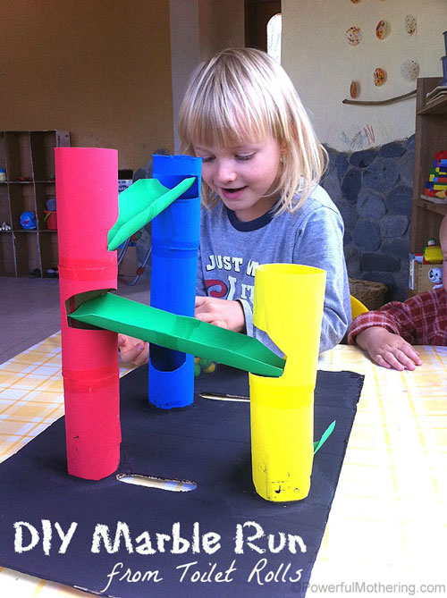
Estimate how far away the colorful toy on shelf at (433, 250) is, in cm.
225.8
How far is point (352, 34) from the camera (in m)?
2.811
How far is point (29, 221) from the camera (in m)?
4.574
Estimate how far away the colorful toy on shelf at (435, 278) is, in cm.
208.8
